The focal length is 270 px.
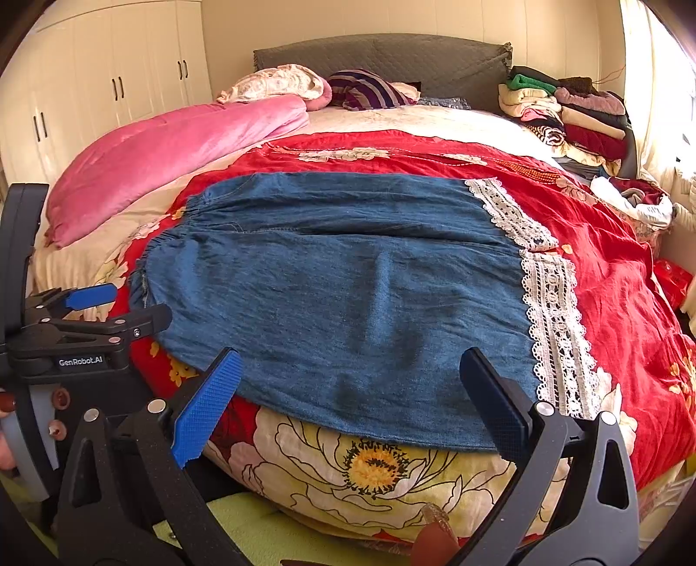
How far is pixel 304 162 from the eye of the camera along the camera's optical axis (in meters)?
0.486

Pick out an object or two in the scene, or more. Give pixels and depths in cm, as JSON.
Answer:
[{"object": "pink quilt", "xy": [174, 153], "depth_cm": 59.6}, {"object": "grey headboard", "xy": [392, 57], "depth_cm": 149.3}]

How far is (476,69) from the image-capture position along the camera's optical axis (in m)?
1.337

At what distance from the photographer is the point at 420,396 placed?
0.517 feet

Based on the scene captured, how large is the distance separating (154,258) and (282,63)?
2.365m

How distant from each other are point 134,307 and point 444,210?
40.4 cm

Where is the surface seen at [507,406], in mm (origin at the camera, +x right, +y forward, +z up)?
(52, 68, -42)

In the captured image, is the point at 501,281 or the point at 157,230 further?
the point at 157,230

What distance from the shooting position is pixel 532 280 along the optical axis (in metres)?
0.214

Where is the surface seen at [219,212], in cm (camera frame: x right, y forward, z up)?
(-18.1, 34.0, 9.2)

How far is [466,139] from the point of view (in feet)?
2.288

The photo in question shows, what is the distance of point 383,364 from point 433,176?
34.2 cm

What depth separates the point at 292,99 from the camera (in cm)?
91.7

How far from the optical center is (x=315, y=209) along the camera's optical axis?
0.330 m

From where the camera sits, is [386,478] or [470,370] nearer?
[470,370]

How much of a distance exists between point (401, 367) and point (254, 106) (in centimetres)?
99.6

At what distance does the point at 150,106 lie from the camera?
5.113 feet

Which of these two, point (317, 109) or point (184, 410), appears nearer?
point (184, 410)
